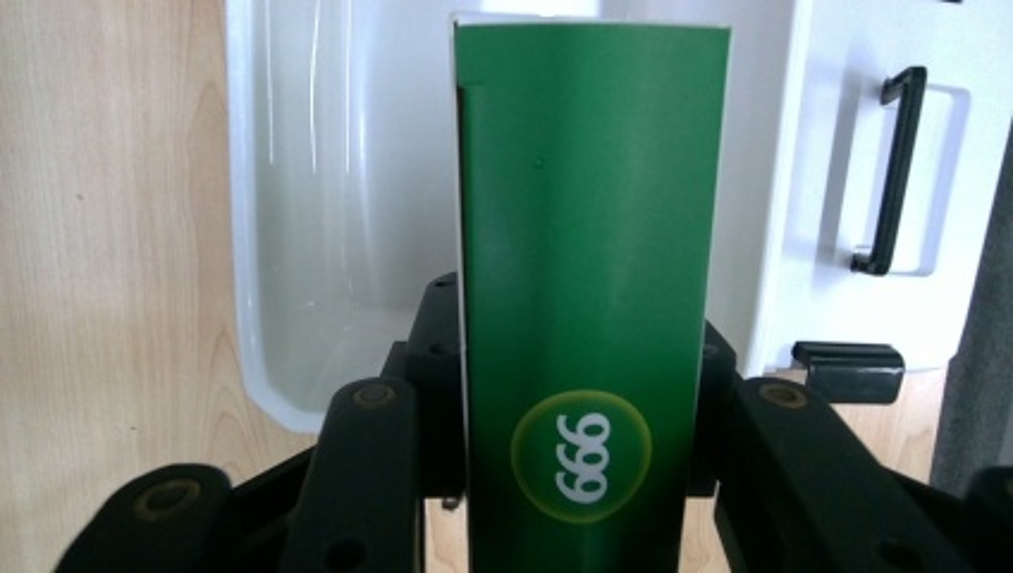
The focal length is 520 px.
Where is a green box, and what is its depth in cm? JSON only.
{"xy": [593, 99], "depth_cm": 5.9}
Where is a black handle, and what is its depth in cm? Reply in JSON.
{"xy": [906, 87], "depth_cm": 25.3}
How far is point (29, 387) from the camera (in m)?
0.267
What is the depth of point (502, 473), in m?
0.072
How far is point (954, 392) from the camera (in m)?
1.152
